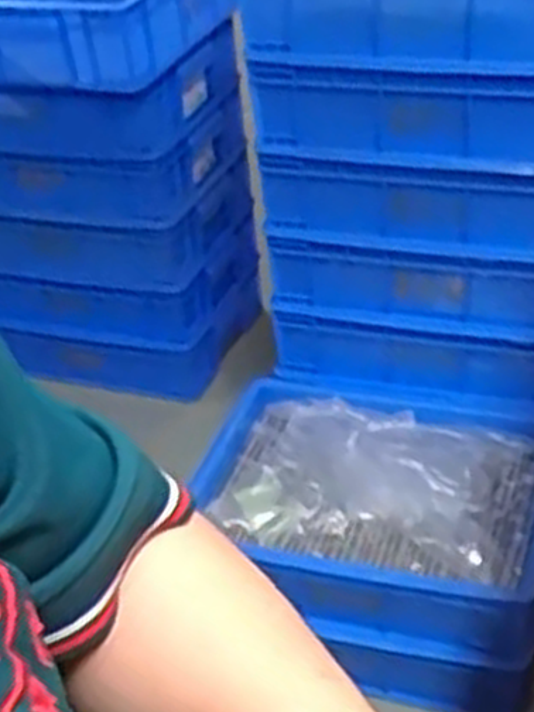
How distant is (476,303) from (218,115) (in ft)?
1.628

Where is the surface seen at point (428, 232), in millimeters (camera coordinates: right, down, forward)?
(172, -130, 1185)

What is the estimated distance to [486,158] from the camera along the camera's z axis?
1.105 m

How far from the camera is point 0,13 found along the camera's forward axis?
50.81 inches

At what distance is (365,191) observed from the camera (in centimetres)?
118.4

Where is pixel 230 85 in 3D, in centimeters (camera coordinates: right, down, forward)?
(-4.8, -36.4, 154.0)

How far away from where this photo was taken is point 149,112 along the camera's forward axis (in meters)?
1.413

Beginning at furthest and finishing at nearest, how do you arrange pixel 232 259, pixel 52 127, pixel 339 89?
pixel 232 259, pixel 52 127, pixel 339 89

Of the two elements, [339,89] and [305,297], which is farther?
[305,297]

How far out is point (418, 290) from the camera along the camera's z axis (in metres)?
1.236

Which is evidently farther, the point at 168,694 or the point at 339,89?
the point at 339,89

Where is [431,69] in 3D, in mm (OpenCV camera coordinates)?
(155, -267, 1065)

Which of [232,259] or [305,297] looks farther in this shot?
[232,259]

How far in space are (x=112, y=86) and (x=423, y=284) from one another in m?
0.423

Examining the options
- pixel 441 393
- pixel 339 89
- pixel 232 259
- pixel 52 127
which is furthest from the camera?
pixel 232 259

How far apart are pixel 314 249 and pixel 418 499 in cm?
30.2

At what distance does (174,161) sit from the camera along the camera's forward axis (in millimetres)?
1447

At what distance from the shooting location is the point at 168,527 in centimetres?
36.2

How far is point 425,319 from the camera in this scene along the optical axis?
1.253 metres

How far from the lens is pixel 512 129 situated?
1075 mm

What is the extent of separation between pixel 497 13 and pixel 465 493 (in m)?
0.466

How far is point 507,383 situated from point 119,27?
585 millimetres

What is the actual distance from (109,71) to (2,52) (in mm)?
132
